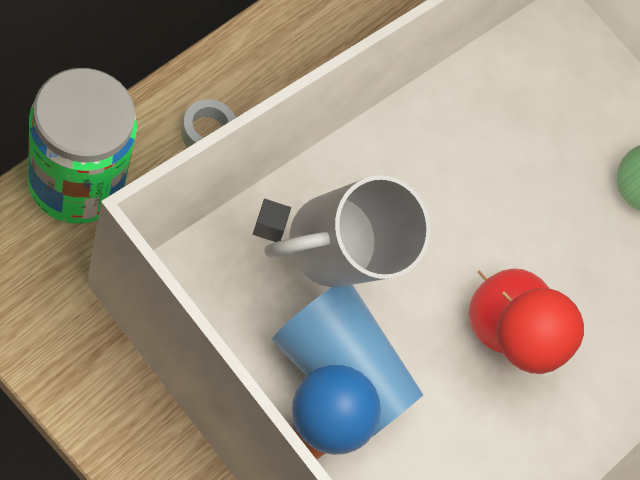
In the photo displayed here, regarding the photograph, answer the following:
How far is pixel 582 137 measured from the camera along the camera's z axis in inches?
42.85

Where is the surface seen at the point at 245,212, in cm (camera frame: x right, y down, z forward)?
(-6.5, -2.4, 97.0)

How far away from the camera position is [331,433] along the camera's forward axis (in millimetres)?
808

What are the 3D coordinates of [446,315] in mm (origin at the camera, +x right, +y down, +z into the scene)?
(111, 66, 981)

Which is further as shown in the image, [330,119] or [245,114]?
[330,119]

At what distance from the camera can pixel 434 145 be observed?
1.043m

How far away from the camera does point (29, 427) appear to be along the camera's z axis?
1523 mm

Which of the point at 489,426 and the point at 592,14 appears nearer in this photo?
the point at 489,426

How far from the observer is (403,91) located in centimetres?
105.7

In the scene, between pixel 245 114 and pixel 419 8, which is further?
pixel 419 8

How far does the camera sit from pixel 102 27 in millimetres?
1576

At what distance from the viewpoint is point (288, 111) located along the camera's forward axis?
0.861 meters

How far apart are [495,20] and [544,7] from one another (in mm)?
77

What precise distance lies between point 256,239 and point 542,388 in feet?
0.924

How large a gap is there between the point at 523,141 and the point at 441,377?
25.6 centimetres

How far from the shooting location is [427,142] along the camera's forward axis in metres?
1.043

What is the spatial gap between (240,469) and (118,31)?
36.83 inches
